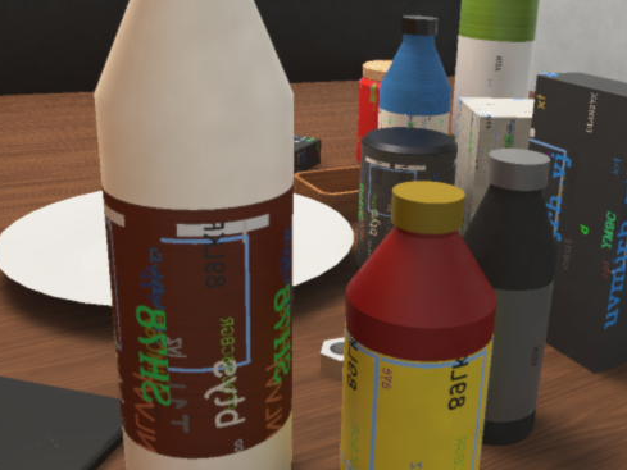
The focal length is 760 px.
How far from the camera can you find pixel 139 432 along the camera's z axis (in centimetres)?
33.0

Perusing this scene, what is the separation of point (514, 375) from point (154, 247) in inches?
7.68

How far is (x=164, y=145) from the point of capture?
0.277 meters

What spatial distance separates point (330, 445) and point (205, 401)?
0.348 ft

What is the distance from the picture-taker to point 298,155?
84.9 centimetres

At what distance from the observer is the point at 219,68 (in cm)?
27.5

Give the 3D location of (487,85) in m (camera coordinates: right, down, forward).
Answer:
(0.196, -0.169, 0.836)

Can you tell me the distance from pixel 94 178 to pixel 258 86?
583mm

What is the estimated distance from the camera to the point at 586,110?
43.3 cm

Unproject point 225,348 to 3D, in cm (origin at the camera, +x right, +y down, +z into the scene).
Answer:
(-3.5, 4.5, 30.8)

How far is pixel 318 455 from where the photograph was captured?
0.389 meters

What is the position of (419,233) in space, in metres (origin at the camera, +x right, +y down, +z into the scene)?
(0.043, -0.001, 0.302)

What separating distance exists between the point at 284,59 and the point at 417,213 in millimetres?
1145

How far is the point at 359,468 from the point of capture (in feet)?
1.090

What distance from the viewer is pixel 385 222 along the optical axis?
566 millimetres

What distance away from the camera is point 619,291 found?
444 millimetres
